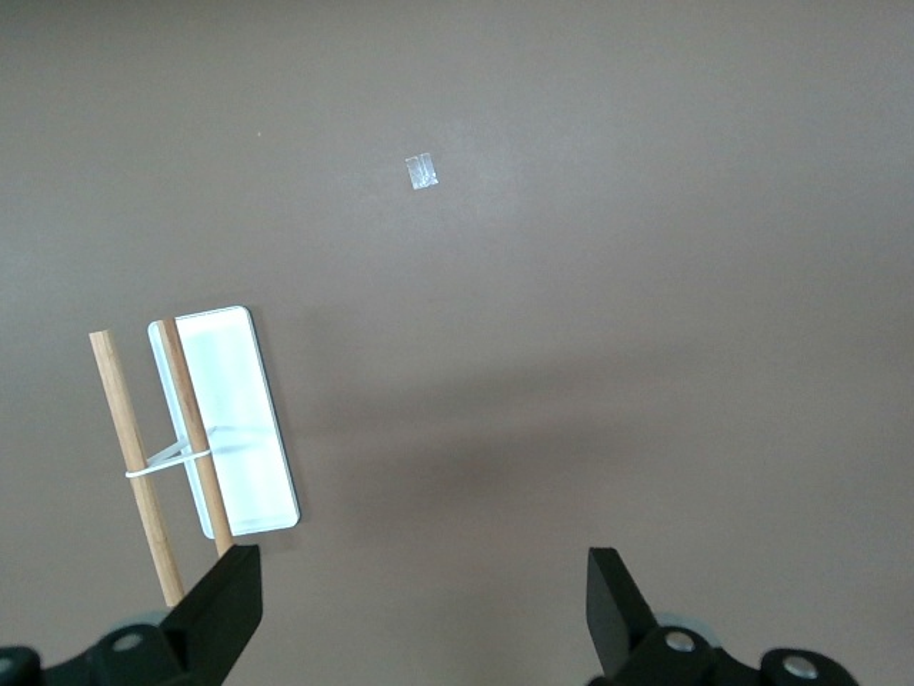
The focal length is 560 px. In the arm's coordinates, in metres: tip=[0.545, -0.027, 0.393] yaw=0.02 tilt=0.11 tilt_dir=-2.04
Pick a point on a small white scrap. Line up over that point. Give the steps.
Small white scrap: at (420, 165)
Spot straight below the gripper: (471, 338)
Offset right in the picture ≈ -0.046 m
Offset up in the picture ≈ 0.169 m
Picture right, in the arm's axes = (cos(yaw), sin(yaw)) = (cos(0.02), sin(0.02)) = (1.000, 0.020)
Picture up, in the arm's axes = (-sin(yaw), cos(yaw)) = (-0.020, 1.000)
Move = offset right * picture right + offset up * picture up = -0.046 * (1.000, 0.020) + 0.169 * (-0.020, 1.000) = (-0.049, 0.168) m
Target = tip + move = (0.545, -0.027) + (-0.049, 0.168) = (0.496, 0.141) m
Distance to move = sqrt((-0.049)^2 + 0.168^2) = 0.175 m
Lined up before moving (within 0.02 m)? 0.175 >= 0.02, so no
